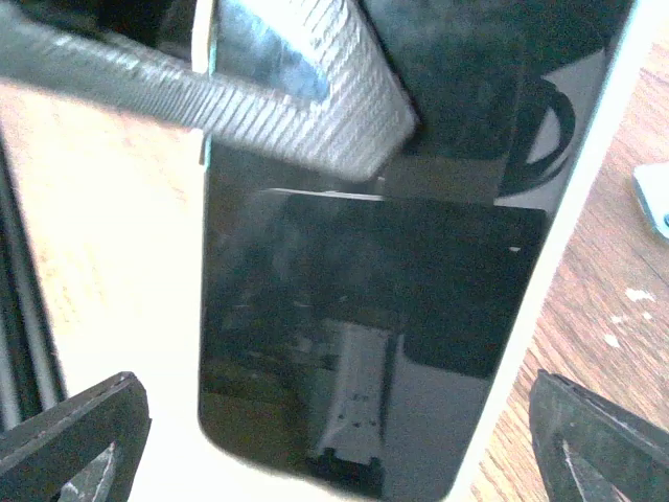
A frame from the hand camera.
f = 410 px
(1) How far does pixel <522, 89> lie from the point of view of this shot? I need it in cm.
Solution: approx. 6.7cm
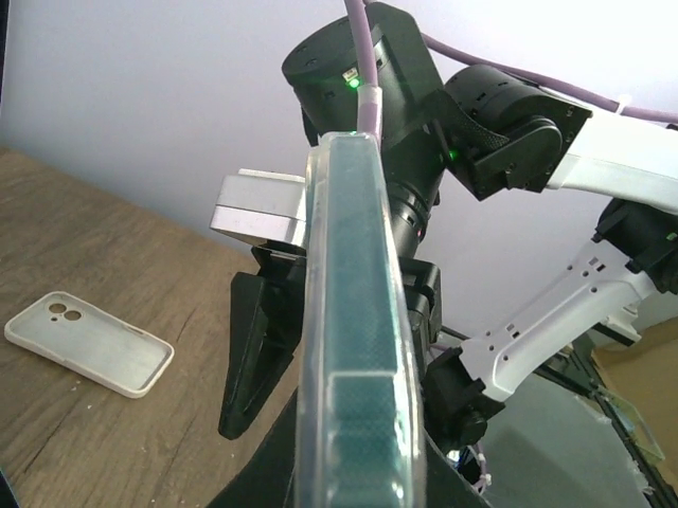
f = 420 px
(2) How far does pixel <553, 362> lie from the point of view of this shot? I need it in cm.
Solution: approx. 94.4cm
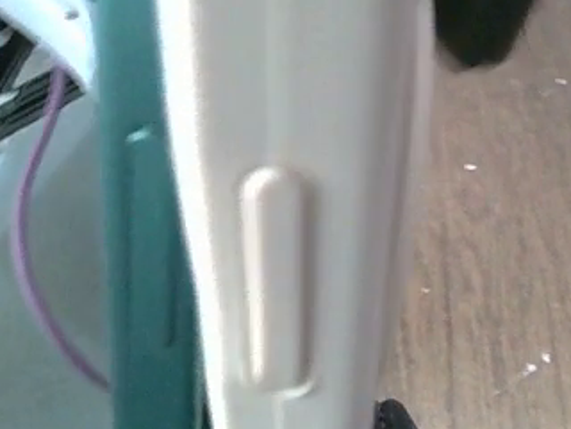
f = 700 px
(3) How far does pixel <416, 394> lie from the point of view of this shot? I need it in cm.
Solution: approx. 35.1cm
